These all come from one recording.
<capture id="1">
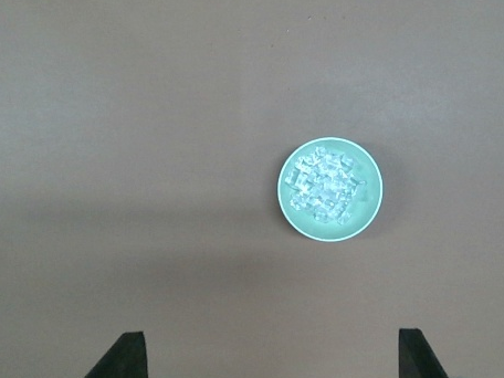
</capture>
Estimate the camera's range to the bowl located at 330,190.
0.575 m
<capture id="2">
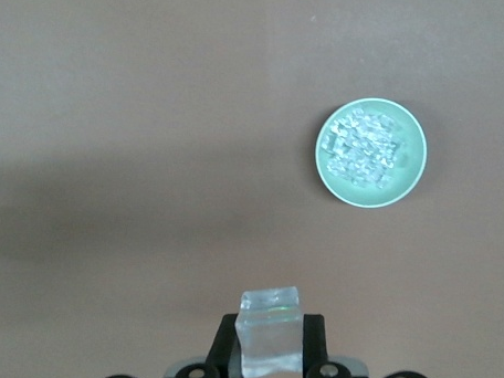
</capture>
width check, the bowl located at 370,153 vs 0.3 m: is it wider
Nope
